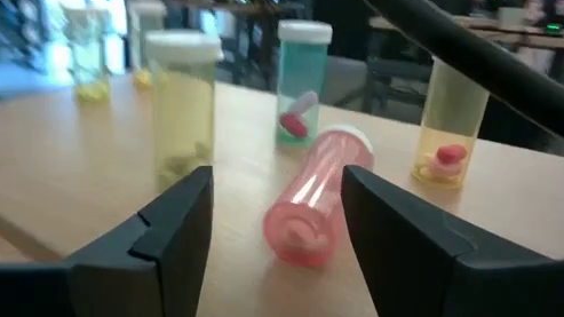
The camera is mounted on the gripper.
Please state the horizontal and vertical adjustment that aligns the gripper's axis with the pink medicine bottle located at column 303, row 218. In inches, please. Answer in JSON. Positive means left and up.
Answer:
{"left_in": -0.2, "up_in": -0.5}
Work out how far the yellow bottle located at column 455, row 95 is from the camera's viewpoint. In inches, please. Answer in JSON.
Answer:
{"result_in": 5.9}
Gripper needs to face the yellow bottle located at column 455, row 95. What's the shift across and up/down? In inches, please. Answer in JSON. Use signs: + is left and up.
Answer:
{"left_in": -2.8, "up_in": 0.5}
